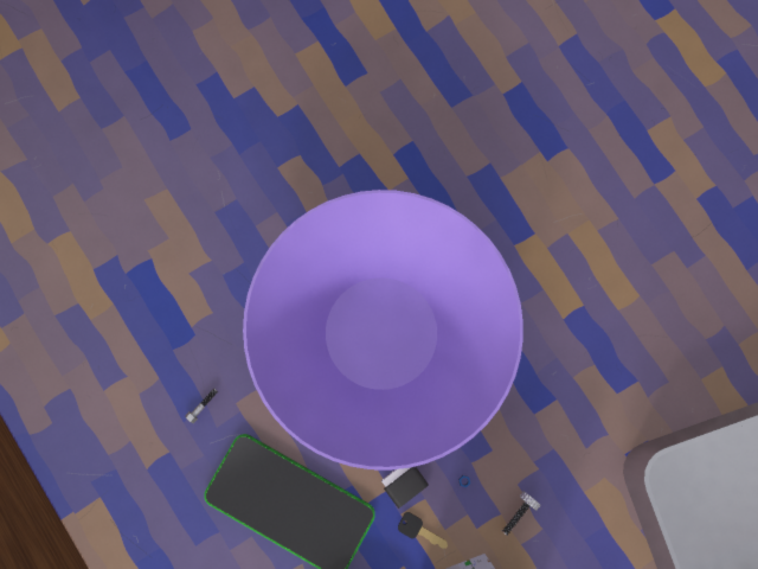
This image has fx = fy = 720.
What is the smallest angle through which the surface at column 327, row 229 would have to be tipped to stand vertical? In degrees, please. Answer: about 34 degrees
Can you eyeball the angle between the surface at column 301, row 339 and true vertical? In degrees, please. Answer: about 37 degrees
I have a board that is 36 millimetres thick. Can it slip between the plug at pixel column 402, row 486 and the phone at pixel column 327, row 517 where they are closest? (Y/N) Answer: N
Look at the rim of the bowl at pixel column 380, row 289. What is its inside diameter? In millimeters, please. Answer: about 225 millimetres
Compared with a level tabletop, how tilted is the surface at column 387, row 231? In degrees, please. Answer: about 54 degrees
